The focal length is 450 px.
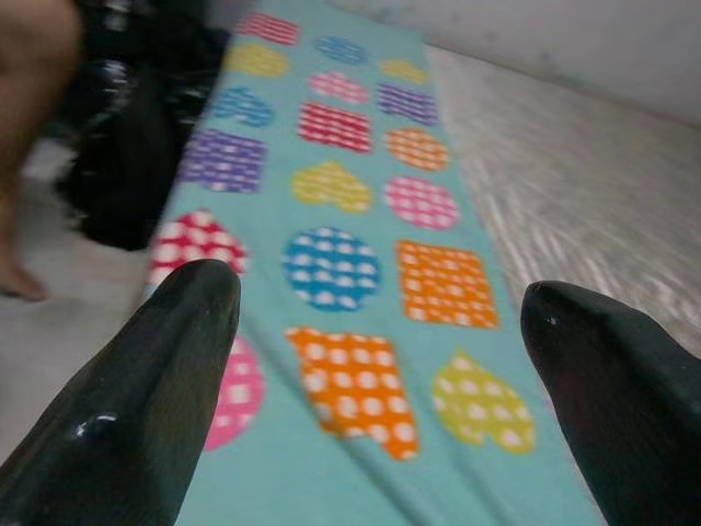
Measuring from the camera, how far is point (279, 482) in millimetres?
372

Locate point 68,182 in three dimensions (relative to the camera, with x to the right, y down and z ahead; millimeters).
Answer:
(-624, -171, 947)

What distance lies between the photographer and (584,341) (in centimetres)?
7.6

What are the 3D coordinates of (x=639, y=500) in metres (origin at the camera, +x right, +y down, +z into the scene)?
(0.041, 0.035, 0.064)

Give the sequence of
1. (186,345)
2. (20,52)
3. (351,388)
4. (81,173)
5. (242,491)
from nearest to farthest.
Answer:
(186,345), (242,491), (351,388), (20,52), (81,173)

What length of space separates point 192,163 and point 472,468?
0.517m

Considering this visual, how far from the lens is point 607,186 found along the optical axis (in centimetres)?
94.5

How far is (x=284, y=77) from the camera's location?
2.792ft

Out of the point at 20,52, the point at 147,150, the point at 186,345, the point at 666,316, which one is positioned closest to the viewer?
the point at 186,345

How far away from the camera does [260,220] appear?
0.578 m

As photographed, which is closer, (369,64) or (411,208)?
(411,208)

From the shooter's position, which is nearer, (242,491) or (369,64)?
(242,491)

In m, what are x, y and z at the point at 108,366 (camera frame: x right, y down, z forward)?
(-0.035, 0.015, 0.061)

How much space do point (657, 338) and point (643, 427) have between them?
0.015 metres

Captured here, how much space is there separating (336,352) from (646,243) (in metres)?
0.687

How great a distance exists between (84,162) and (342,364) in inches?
29.99

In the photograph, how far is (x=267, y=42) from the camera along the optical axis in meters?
0.926

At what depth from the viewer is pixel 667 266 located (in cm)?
79.7

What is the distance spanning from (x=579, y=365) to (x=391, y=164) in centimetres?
70.4

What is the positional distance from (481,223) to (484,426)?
361 mm

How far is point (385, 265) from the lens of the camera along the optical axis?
0.589 metres

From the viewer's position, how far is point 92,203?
909mm

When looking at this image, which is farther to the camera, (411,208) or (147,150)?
(147,150)
